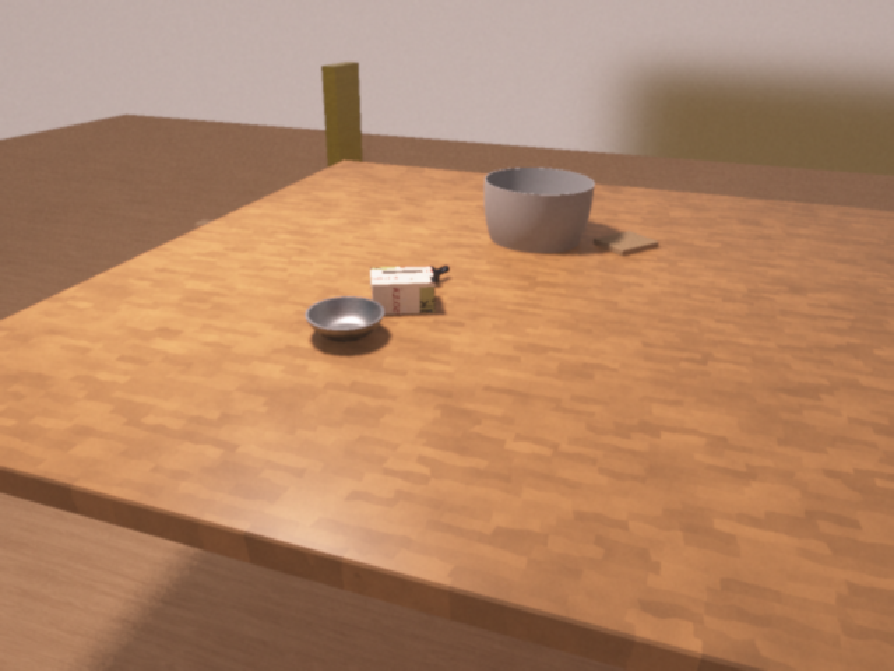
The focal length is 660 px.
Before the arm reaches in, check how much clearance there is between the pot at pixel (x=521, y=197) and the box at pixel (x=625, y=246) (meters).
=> approximately 0.016 m
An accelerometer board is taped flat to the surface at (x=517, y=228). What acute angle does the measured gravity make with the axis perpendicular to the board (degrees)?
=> approximately 82°
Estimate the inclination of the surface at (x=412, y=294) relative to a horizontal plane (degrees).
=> approximately 90°
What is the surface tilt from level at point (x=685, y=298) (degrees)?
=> approximately 0°
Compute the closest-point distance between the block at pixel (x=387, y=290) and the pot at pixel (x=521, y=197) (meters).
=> approximately 0.193 m
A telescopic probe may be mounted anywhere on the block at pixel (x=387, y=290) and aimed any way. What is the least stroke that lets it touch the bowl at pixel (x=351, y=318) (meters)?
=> approximately 0.014 m
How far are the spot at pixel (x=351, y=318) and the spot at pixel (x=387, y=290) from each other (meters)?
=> approximately 0.053 m
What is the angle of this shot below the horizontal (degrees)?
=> approximately 27°
